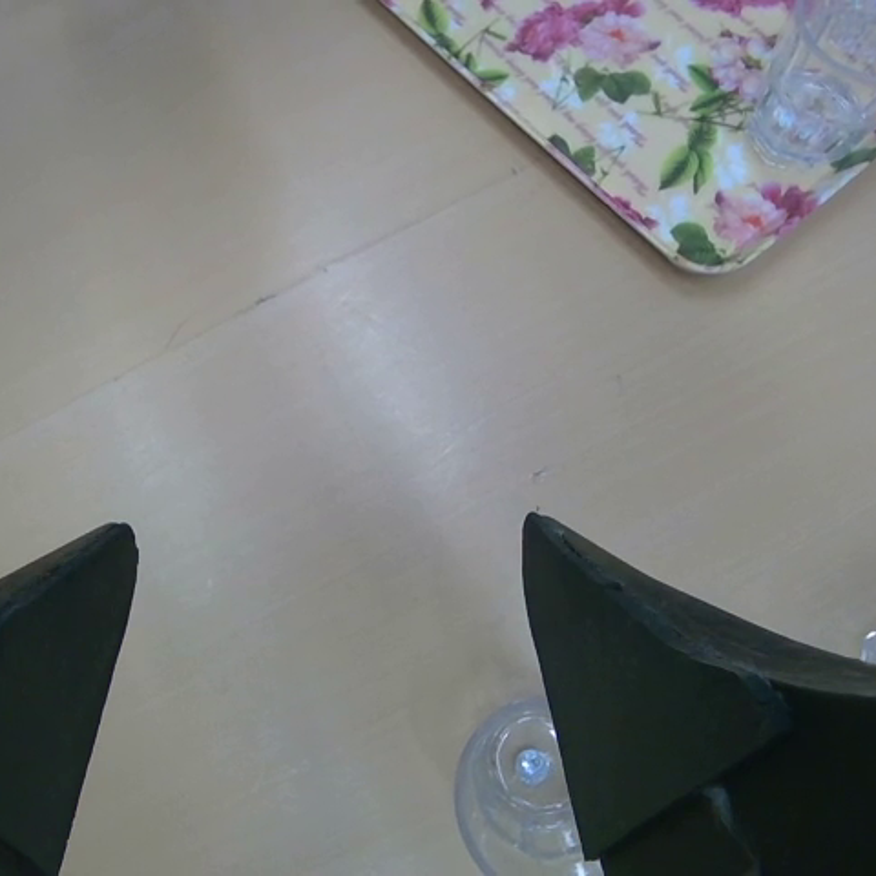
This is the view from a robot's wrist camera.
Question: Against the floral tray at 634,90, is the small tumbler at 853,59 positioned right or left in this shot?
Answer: Right

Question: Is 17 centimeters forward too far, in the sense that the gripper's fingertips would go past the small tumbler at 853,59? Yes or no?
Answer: No

